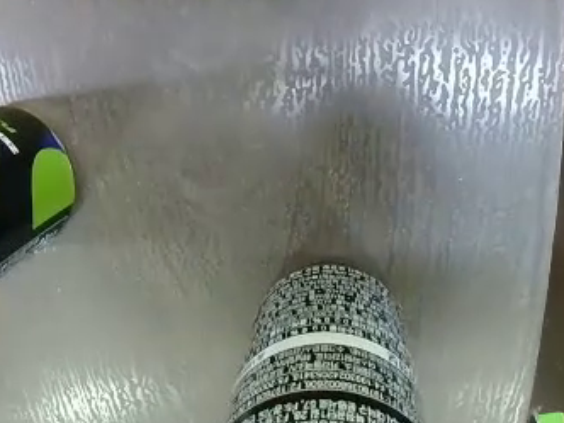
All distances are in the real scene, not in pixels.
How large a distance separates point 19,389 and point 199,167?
0.419 feet

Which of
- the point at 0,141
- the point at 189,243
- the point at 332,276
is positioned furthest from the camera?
the point at 189,243

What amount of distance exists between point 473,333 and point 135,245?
12.4 cm

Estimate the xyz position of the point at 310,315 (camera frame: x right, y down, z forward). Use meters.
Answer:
(0.007, 0.027, 0.159)

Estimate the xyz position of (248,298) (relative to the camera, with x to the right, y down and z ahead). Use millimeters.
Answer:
(-12, 30, 214)

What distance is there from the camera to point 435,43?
183 millimetres

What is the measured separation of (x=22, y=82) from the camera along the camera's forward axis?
20.0 cm

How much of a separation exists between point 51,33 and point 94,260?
0.082 metres

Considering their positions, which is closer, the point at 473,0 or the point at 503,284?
the point at 473,0

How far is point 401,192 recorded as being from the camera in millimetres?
198

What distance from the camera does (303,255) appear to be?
207 millimetres

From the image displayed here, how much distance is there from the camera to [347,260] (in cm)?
20.6

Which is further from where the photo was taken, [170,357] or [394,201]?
[170,357]

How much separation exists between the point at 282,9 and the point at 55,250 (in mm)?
118

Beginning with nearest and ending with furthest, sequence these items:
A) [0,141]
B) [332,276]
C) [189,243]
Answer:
[0,141], [332,276], [189,243]

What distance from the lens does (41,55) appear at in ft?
0.643

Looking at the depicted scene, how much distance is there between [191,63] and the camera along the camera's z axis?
0.631ft

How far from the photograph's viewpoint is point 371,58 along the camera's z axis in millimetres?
186

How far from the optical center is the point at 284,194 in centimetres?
20.2

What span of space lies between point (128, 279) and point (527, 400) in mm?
157

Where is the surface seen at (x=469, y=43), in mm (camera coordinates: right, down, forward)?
(58, -53, 182)

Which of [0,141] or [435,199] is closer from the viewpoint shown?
[0,141]
